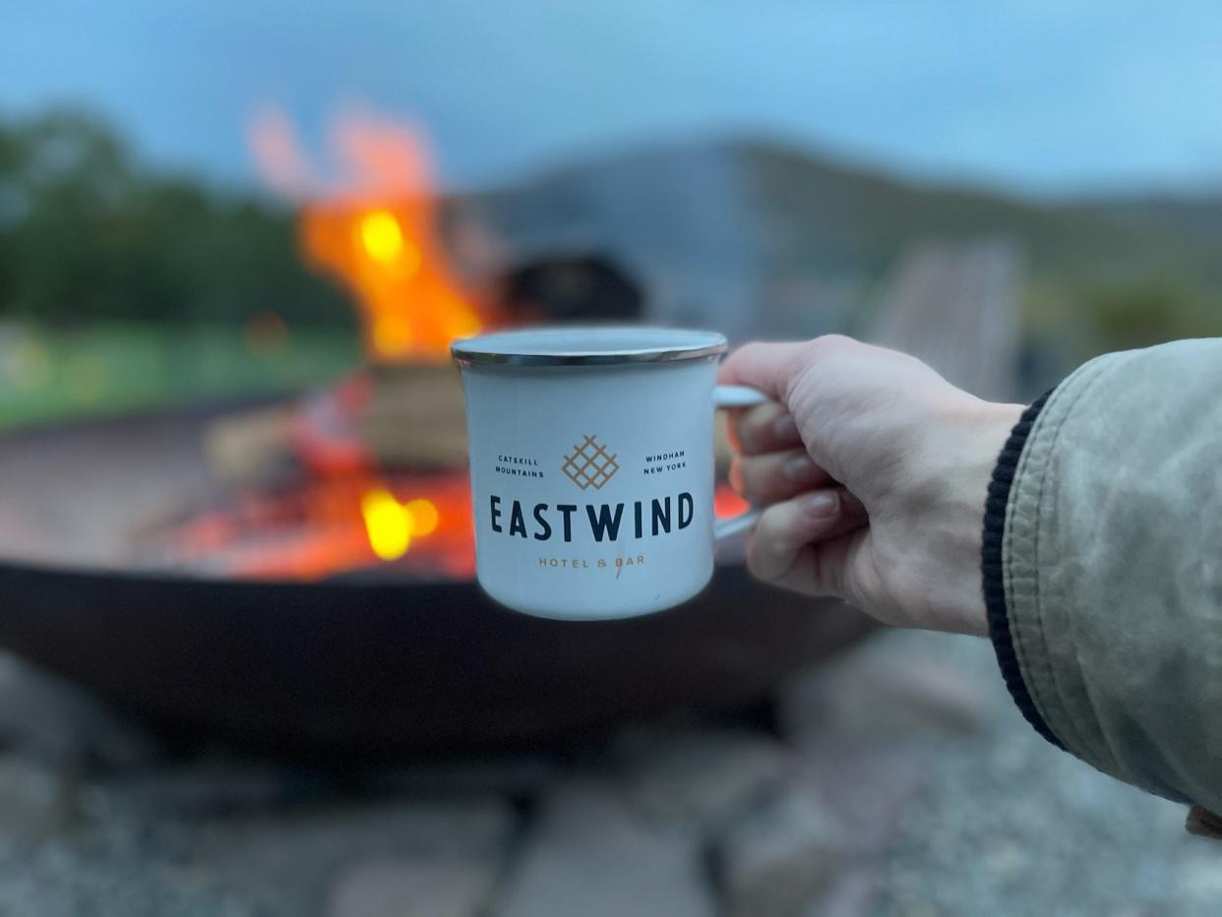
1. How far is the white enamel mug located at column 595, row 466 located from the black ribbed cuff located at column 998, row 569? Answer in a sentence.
The vector from the white enamel mug located at column 595, row 466 to the black ribbed cuff located at column 998, row 569 has a length of 0.121 m.
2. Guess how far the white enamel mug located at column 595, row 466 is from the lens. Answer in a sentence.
The range from the camera to the white enamel mug located at column 595, row 466 is 0.388 m.
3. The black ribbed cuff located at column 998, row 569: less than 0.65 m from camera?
Yes
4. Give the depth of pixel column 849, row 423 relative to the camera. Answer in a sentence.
From the viewpoint of this photo, pixel column 849, row 423 is 0.416 m away.
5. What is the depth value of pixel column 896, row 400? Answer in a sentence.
Seen from the camera, pixel column 896, row 400 lies at a depth of 0.409 m.
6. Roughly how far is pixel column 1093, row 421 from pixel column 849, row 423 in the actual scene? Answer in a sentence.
Measured in 3D, the distance from pixel column 1093, row 421 to pixel column 849, row 423 is 0.078 m.
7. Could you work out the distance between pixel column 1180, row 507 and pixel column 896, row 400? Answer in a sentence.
Pixel column 1180, row 507 and pixel column 896, row 400 are 0.091 m apart.
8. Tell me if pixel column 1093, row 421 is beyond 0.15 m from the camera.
Yes
